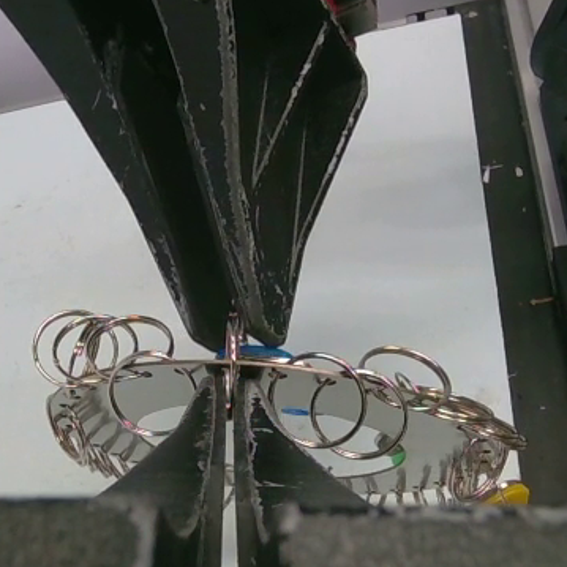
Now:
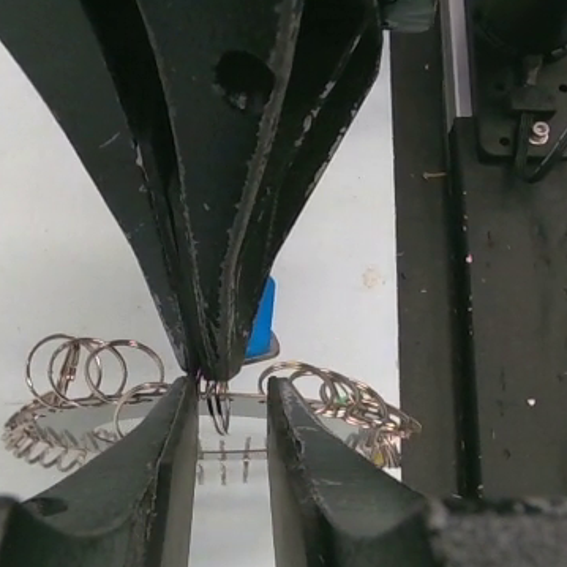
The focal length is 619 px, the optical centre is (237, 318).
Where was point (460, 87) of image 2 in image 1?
[555, 221]
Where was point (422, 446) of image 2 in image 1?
hidden
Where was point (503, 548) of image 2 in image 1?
on the gripper
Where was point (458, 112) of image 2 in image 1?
[556, 243]
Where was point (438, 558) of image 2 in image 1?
on the gripper
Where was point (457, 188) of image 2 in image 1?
[563, 310]
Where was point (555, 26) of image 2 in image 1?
out of view
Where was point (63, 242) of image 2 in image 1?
hidden
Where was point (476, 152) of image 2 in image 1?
out of view
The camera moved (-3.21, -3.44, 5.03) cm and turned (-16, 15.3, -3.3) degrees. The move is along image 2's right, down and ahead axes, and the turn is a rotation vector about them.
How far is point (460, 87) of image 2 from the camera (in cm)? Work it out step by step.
Match in image 1: (555, 221)
Lens distortion: small
Corrected for the turn = (555, 221) rotated by (16, -15.3, 3.3) degrees = (393, 64)
Parallax in x = 393 - 460 = -67 px
Pixels from centre = 393 - 237 = 156 px
Depth = (focal length × move right - pixels from centre × move ahead) / parallax = (619 × (-3.21) - 156 × 5.03) / (-67) = (-1986.99 - 784.68) / (-67) = -2771.67 / (-67) = 41.4 cm
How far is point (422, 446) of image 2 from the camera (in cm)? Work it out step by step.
Match in image 1: hidden, so can't triangulate
Depth by eye ≈ 34.8 cm
